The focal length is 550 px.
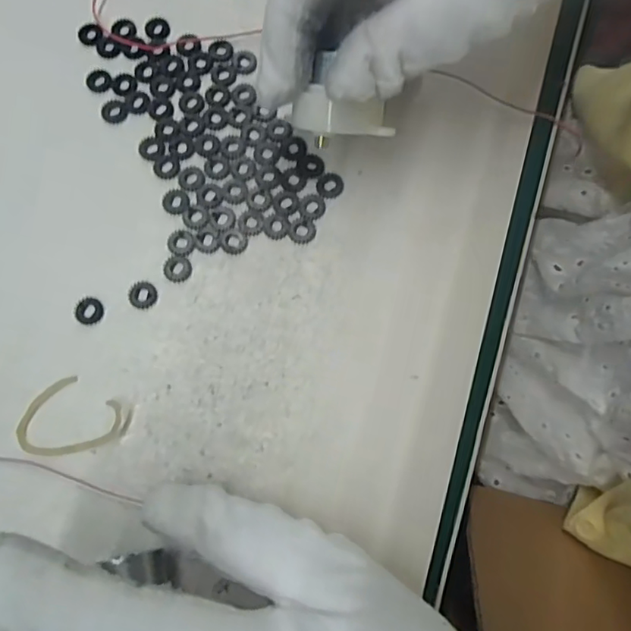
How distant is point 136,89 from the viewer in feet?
0.746

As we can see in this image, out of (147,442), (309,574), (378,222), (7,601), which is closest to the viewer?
(7,601)

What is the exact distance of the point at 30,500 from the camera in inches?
7.55

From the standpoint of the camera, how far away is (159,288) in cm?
21.1

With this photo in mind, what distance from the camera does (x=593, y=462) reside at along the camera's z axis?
31.2 centimetres

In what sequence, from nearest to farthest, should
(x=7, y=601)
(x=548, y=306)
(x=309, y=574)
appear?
(x=7, y=601) < (x=309, y=574) < (x=548, y=306)

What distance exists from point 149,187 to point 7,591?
14.5 centimetres

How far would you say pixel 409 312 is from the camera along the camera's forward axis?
21.3cm

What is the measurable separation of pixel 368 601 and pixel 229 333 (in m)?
0.101

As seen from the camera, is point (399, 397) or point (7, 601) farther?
point (399, 397)

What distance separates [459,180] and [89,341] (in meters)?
0.158

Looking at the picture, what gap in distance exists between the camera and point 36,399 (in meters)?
0.200

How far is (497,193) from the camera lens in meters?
0.228

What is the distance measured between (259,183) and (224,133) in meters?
0.026

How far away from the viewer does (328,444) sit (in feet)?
0.651

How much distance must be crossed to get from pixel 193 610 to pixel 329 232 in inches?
5.32

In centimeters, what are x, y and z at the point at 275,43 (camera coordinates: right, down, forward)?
(-1.3, -8.7, 17.5)

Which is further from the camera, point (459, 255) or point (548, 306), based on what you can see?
point (548, 306)

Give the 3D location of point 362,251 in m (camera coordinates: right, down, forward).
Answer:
(0.018, -0.025, 0.216)

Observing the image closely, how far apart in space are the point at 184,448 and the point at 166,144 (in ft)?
0.396

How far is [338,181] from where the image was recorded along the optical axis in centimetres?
22.0

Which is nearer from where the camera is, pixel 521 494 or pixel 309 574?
pixel 309 574

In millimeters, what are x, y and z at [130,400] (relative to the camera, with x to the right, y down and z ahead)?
(-68, 31, 201)
